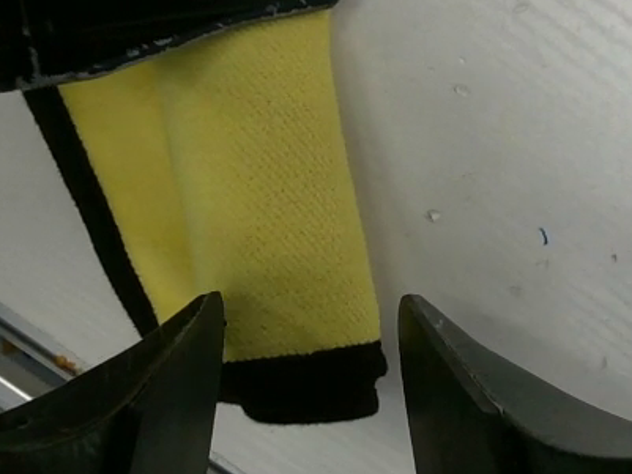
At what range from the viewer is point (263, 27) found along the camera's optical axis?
0.499ft

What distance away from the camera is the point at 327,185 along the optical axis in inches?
6.26

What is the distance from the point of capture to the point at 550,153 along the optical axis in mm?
167

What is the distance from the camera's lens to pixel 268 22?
153 millimetres

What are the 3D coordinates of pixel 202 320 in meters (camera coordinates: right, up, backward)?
(-0.023, -0.017, -0.124)

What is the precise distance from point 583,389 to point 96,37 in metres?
0.161

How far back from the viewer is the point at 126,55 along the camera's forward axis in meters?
0.132

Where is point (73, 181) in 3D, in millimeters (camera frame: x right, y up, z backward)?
(-71, 16, -181)

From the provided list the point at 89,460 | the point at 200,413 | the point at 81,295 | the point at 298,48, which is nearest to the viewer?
the point at 89,460

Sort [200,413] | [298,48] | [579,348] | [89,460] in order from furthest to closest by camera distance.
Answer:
[579,348]
[298,48]
[200,413]
[89,460]

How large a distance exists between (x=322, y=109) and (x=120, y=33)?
0.173ft

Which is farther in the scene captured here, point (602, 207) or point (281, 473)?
point (281, 473)

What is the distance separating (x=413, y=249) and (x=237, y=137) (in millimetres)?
63

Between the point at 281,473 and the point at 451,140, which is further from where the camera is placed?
the point at 281,473

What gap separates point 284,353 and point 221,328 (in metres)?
0.025

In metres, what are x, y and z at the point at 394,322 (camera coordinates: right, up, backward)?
(0.024, -0.026, -0.190)

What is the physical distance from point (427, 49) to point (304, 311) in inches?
3.05

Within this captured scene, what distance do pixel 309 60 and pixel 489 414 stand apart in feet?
0.347

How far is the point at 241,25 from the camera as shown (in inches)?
5.91

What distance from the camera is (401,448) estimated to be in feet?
0.664

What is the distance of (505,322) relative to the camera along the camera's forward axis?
0.182 metres

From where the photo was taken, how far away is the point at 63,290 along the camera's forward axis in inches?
8.52

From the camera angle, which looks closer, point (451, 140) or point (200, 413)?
point (200, 413)
